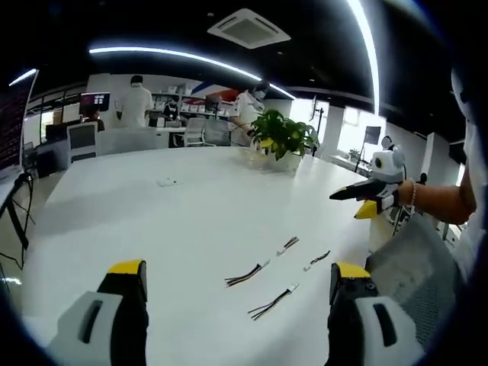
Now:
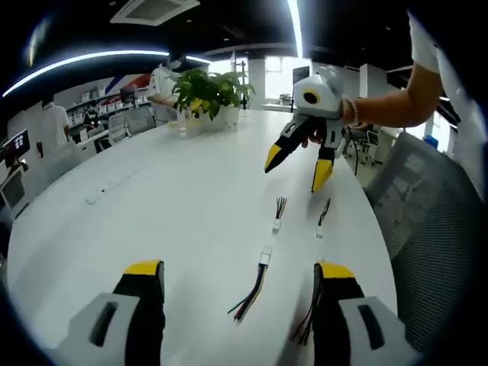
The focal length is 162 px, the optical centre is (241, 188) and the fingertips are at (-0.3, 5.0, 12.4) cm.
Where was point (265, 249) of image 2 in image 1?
[265, 259]
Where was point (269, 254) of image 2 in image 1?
[266, 262]
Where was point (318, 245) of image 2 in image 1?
[301, 275]
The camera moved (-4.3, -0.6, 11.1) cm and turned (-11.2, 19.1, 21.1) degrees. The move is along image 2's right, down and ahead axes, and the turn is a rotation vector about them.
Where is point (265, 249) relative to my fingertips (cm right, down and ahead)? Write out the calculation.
In image 1: (265, 259)
Lens distortion: too large to triangulate
Estimated depth ≈ 18.2 cm
Right of the camera ≈ 2.8 cm
Down from the camera ≈ 7.3 cm
Offset = (right, down, depth) - fingertips = (2.8, 7.3, 18.2) - (-0.3, 5.0, 12.4) = (3.1, 2.3, 5.8) cm
Between the fingers? no
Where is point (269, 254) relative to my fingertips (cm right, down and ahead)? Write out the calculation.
In image 1: (266, 262)
Lens distortion: too large to triangulate
Estimated depth ≈ 17.6 cm
Right of the camera ≈ 3.3 cm
Down from the camera ≈ 7.7 cm
Offset = (right, down, depth) - fingertips = (3.3, 7.7, 17.6) - (-0.3, 5.0, 12.4) = (3.6, 2.7, 5.2) cm
Between the fingers? no
